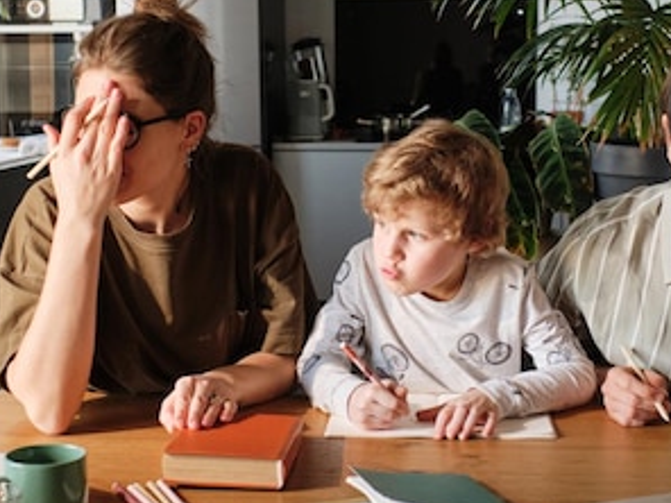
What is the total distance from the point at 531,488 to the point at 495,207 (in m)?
0.53

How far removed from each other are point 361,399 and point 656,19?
1961 millimetres

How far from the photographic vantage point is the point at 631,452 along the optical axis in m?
1.53

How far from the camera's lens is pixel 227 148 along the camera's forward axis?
1955mm

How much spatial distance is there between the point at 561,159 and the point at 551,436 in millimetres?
1905

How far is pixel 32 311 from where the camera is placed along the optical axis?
1748 mm

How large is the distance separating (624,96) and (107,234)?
175 cm

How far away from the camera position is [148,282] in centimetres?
183

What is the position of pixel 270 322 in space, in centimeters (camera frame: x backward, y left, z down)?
(-187, 9, 10)

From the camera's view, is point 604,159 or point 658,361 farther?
point 604,159

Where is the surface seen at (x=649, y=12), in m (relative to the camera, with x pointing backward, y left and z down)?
(-3.28, -0.78, -0.59)

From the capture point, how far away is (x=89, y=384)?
1857mm

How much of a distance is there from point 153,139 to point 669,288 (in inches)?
28.4

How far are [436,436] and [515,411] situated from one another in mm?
134

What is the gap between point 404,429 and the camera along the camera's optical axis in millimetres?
1607

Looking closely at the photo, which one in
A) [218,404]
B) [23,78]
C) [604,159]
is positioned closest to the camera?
[218,404]

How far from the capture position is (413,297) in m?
1.85

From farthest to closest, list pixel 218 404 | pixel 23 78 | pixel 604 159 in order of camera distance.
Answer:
pixel 23 78, pixel 604 159, pixel 218 404

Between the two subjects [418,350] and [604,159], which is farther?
[604,159]

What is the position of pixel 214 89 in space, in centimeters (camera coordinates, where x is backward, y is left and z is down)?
(-187, 17, -23)

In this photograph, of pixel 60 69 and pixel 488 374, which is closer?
pixel 488 374

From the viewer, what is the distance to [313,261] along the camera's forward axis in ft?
20.6

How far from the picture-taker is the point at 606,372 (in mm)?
1788
